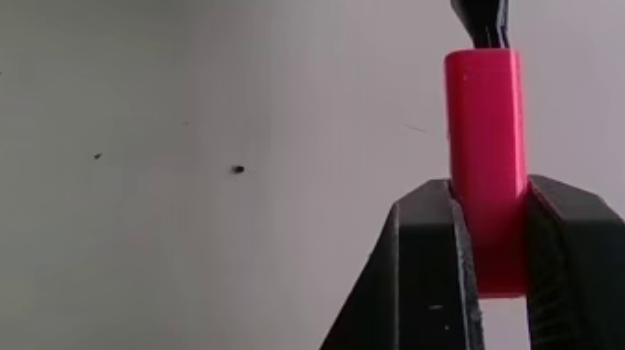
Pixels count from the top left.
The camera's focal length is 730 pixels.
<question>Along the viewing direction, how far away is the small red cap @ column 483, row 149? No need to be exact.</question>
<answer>About 0.09 m</answer>
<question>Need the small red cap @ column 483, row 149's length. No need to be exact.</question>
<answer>About 0.03 m</answer>
